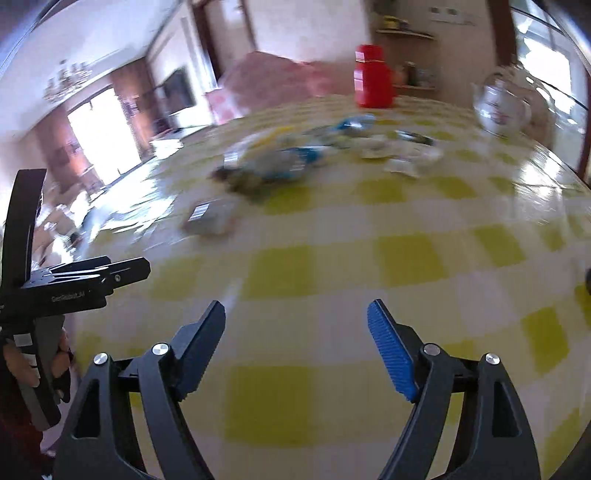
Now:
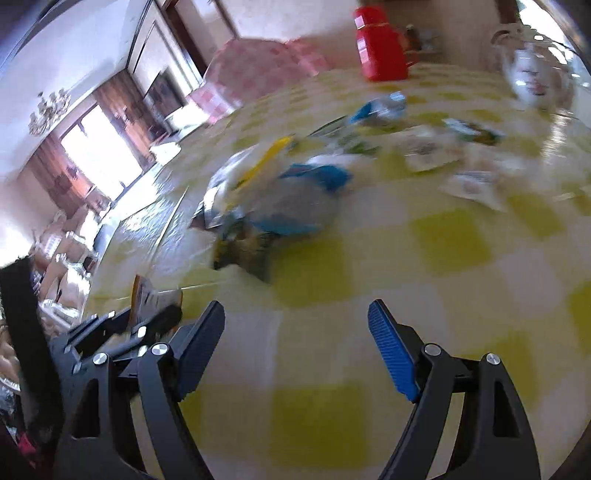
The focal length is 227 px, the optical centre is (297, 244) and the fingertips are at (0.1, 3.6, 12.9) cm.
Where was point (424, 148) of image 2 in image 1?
[375, 146]
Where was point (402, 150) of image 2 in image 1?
[361, 148]
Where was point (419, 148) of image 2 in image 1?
[372, 147]
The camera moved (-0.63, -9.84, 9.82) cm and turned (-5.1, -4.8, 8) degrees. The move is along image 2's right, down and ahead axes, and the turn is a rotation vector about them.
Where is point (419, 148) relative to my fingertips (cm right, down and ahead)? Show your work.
In image 1: (372, 147)
Lens distortion: too large to triangulate
Depth by eye: about 19.6 cm
Right of the camera: about 12.8 cm
Down from the camera: about -9.9 cm
From the fingertips = (right, down, depth) - fingertips = (12.8, -9.9, 19.6) - (0.1, 3.6, 12.9) = (12.7, -13.5, 6.7) cm
Between the fingers? no
